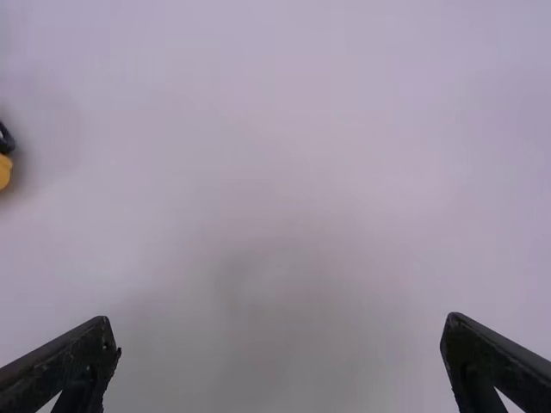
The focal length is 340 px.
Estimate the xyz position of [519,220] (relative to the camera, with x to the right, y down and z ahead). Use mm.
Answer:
(130, 5, 179)

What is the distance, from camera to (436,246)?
16.6 centimetres

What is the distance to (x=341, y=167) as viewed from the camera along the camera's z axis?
0.529 ft

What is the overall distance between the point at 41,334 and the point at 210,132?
0.338 ft

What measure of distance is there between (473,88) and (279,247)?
0.467 ft

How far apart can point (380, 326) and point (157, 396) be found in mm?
98

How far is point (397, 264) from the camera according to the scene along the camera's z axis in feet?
0.53

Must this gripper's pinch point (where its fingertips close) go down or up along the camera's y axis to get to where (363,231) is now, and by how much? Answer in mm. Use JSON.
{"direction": "up", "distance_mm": 25}

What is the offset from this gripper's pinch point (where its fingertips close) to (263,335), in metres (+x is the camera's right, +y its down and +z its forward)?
(-0.006, 0.018, 0.047)

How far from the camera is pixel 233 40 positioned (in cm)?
15.9

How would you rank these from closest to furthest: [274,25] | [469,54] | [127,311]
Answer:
[127,311]
[274,25]
[469,54]

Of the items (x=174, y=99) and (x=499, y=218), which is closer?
(x=174, y=99)

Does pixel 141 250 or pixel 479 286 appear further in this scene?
pixel 479 286

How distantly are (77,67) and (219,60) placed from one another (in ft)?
0.20

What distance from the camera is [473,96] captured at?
0.607ft

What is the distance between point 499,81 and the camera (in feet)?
0.63

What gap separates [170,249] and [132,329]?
0.112 feet

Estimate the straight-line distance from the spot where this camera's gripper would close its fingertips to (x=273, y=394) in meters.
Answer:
0.06

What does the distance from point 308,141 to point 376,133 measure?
0.04 m

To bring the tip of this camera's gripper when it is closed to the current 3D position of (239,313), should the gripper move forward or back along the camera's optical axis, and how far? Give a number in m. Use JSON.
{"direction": "forward", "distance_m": 0.047}

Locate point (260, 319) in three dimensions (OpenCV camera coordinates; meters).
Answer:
(-0.007, 0.046, 0.143)

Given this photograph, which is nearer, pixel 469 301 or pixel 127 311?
pixel 127 311

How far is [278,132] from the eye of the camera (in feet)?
0.52

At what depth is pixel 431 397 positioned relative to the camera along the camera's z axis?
0.505 ft

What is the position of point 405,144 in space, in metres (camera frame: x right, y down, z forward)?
(0.065, -0.033, 0.171)

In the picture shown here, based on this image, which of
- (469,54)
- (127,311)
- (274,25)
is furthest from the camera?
(469,54)

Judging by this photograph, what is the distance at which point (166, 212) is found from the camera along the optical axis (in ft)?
0.46
